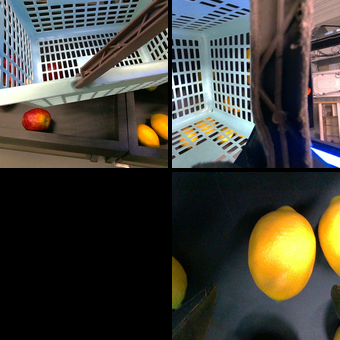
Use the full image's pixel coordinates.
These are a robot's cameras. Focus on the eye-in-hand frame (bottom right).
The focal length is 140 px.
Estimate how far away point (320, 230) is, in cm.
11.9
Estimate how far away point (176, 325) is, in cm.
6.1
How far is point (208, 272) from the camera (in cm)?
18.7
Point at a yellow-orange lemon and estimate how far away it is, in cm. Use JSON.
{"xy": [281, 252], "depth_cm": 10.3}
